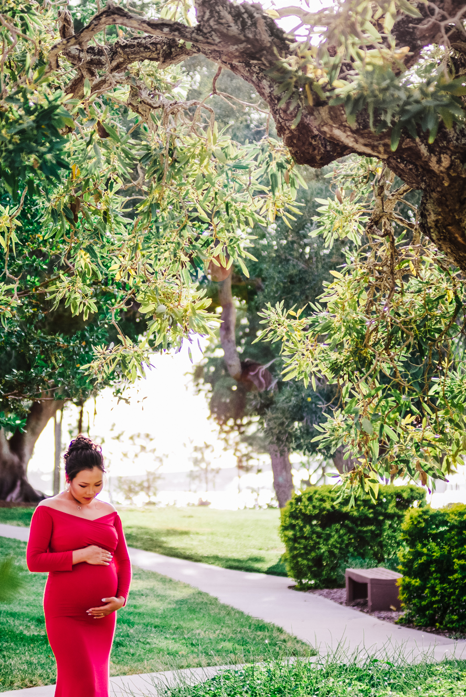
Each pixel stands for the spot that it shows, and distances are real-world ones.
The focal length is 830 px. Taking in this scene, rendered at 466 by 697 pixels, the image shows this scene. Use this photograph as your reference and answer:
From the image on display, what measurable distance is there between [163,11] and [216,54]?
2.52 meters

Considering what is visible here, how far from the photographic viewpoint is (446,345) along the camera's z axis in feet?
20.5

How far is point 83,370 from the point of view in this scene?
24.1 feet

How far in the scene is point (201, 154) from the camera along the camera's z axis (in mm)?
5603

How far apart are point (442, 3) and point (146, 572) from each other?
467 inches

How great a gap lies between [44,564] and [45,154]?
2.21 metres

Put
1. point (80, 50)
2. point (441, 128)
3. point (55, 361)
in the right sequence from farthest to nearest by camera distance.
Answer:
point (55, 361) → point (80, 50) → point (441, 128)

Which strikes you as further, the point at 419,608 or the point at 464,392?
the point at 419,608

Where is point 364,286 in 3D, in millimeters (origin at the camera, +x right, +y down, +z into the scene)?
(1002, -475, 6401)

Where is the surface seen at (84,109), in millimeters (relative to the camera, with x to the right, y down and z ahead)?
(-960, -1544, 5318)

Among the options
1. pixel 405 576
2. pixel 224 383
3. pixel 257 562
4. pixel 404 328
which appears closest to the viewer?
pixel 404 328

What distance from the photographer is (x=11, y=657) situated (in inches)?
329

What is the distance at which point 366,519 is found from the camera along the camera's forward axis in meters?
13.6

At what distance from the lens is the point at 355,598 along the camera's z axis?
12006mm

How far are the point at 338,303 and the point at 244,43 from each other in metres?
2.25

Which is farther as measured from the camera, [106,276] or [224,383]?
[224,383]

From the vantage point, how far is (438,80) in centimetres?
369

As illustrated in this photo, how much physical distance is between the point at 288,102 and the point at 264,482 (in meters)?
31.7

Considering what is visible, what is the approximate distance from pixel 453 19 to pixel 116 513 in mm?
3178

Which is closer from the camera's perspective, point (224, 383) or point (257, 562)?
point (257, 562)

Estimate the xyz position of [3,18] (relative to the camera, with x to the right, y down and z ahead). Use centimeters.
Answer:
(-127, -183, 455)

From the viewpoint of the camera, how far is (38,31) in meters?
5.66

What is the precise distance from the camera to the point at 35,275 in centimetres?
1155
